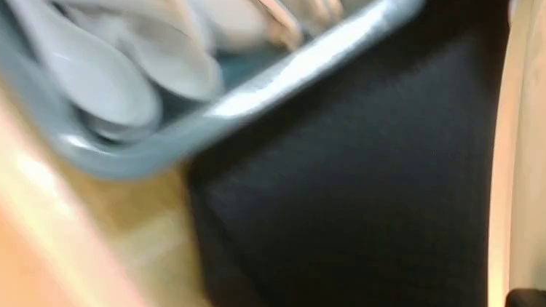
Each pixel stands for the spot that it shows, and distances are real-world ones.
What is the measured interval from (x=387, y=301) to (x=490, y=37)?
19.9 cm

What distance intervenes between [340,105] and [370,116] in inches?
0.86

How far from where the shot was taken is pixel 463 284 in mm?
420

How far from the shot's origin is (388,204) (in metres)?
0.41

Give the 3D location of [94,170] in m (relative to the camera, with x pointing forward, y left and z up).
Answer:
(0.290, 0.077, -0.007)

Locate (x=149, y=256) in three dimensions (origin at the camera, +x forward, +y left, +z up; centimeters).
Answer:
(38.1, 7.0, -5.9)

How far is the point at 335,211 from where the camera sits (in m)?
0.41

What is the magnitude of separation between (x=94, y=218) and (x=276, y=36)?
14.8cm

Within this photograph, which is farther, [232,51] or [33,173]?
[232,51]

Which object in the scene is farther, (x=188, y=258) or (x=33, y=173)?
(x=188, y=258)

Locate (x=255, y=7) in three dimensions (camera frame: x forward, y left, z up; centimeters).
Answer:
(38.3, 1.0, 8.4)

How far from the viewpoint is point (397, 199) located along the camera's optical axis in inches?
16.39

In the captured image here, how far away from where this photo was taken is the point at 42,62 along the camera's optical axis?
0.34 metres

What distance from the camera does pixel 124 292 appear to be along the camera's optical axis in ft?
0.85

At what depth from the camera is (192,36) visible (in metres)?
0.37

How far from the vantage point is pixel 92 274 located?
0.833ft

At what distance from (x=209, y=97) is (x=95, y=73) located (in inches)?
2.39

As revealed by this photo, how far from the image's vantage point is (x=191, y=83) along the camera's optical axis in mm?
371

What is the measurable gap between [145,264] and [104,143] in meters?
0.11

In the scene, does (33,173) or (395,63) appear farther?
(395,63)
